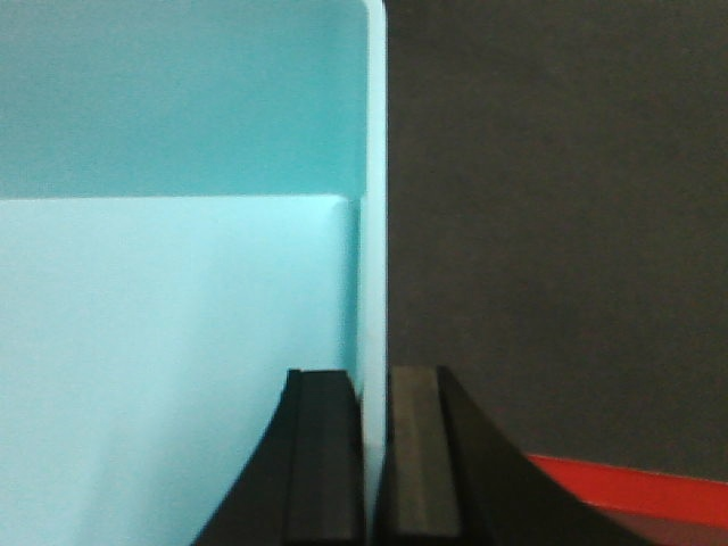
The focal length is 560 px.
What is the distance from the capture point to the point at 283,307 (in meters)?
0.21

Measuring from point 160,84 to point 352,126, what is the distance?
61mm

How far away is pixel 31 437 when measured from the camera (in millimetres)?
196

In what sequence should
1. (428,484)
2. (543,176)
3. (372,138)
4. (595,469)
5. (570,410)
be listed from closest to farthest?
(428,484) → (372,138) → (595,469) → (570,410) → (543,176)

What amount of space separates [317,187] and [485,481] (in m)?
0.17

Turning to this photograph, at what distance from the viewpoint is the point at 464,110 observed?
26.51 inches

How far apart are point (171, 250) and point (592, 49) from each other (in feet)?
2.02

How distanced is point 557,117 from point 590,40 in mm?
90

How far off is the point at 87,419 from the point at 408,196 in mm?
430

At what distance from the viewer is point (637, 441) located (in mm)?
443

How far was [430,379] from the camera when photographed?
0.11 m

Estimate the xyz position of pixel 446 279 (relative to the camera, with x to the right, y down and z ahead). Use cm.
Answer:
(7.2, 2.0, 50.2)

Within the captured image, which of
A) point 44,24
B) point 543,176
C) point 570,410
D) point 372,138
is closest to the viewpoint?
point 372,138

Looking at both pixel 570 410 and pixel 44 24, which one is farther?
pixel 570 410

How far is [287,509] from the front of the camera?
7.4cm

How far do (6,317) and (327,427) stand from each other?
0.17 m

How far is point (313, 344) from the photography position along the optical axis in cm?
20.9

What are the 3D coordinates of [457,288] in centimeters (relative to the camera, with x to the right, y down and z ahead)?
(8.3, 2.8, 50.2)

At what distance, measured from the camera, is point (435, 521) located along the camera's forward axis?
0.08 m

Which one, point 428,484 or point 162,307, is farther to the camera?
point 162,307

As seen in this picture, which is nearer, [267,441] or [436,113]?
[267,441]

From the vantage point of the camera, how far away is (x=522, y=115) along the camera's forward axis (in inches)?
26.45

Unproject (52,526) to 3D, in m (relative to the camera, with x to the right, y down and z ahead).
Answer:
(-0.101, 0.087, 0.184)
